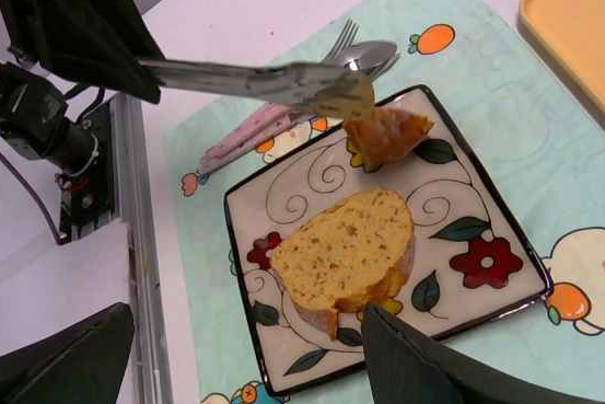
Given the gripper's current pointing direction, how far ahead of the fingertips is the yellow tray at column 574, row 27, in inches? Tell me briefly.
I'd say 10.7 inches.

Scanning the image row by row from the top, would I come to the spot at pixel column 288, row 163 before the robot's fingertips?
Yes.

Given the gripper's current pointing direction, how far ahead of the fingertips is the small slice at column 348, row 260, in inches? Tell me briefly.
I'd say 4.9 inches.

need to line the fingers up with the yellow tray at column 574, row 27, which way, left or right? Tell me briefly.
That's right.

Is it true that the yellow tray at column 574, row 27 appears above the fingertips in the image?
Yes.

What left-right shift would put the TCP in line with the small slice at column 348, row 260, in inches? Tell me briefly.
2.7 inches to the right, approximately.

